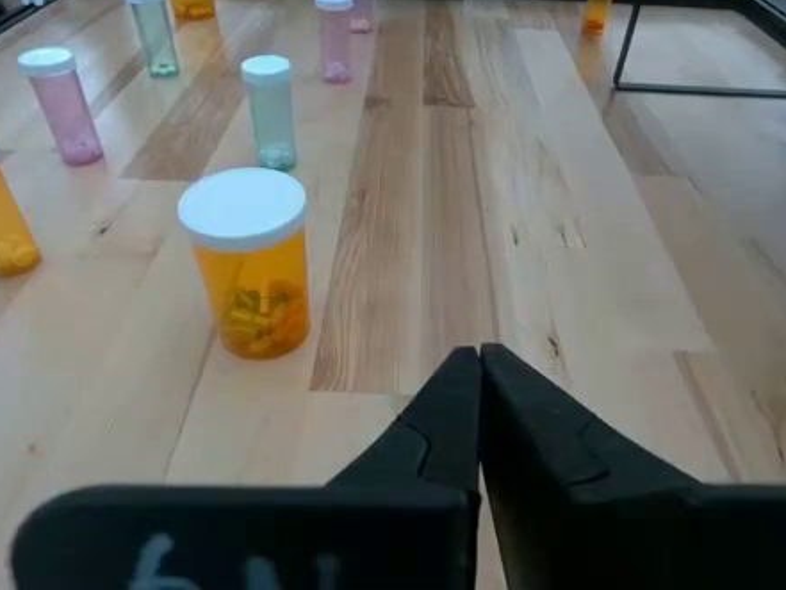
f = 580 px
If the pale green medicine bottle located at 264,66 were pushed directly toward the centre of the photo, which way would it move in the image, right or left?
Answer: Right
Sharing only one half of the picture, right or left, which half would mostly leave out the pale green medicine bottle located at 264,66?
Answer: Right
